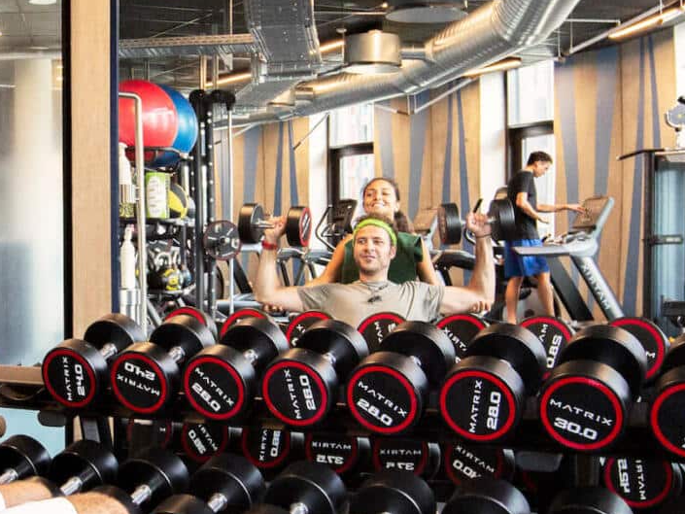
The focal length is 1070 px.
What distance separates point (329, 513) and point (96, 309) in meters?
1.19

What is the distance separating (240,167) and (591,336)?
1581 mm

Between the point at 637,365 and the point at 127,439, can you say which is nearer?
the point at 637,365

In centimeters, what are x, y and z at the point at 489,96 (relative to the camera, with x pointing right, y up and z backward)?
(40, 46, -320)

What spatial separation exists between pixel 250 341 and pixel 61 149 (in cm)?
163

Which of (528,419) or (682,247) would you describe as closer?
(528,419)

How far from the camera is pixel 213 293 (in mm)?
3999

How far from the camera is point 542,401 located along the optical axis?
2.27 metres

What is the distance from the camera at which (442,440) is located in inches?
95.5

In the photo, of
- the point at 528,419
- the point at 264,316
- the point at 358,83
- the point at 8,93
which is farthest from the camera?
the point at 8,93

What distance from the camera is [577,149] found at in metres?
3.17

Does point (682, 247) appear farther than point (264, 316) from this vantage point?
Yes

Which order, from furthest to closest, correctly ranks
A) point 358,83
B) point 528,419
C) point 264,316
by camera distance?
point 358,83, point 264,316, point 528,419

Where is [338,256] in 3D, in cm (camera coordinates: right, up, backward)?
(-2, 0, -328)

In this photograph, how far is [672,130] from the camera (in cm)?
329

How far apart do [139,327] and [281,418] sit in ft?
1.79

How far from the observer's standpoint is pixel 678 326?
3862 mm

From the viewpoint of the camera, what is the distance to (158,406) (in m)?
2.58

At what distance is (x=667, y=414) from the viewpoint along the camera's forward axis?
218 cm

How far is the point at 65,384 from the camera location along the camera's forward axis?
265 centimetres

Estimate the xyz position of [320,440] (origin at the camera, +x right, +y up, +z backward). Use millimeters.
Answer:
(-67, -490, -2884)

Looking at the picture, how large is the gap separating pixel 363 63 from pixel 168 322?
111 cm

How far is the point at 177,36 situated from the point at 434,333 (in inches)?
60.7
